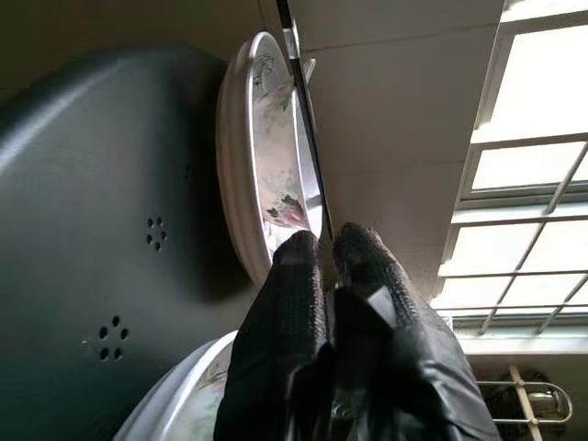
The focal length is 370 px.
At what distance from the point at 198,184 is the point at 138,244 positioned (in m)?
0.067

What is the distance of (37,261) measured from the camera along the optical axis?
110mm

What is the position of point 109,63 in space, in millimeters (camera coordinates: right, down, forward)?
(-80, -66, 159)

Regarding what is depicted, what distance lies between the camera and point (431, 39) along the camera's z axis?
0.399m

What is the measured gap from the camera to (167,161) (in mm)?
191

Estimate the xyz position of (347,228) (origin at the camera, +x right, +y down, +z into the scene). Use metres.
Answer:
(0.013, 0.003, 0.091)

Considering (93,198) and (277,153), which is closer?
(93,198)

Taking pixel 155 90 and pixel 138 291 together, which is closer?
pixel 138 291

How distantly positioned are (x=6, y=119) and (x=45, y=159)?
16 millimetres

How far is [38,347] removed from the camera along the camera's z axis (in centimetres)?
10.7

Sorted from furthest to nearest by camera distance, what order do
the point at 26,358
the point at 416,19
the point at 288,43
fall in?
the point at 416,19, the point at 288,43, the point at 26,358

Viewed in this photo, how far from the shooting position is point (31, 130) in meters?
0.117

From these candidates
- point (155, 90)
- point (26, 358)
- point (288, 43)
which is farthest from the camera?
point (288, 43)

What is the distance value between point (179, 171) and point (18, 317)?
112 mm

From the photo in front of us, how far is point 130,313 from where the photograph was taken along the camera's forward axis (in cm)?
15.0

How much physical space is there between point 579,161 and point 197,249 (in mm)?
711

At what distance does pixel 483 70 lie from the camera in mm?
422

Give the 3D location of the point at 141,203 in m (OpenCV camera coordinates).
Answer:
(-0.069, -0.006, 0.167)

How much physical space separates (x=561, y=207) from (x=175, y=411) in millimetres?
852

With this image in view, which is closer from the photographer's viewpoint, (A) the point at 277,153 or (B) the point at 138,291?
(B) the point at 138,291

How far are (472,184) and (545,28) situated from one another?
0.326 metres

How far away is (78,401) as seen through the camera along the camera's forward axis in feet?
0.391

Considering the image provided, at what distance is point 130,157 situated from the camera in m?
0.161
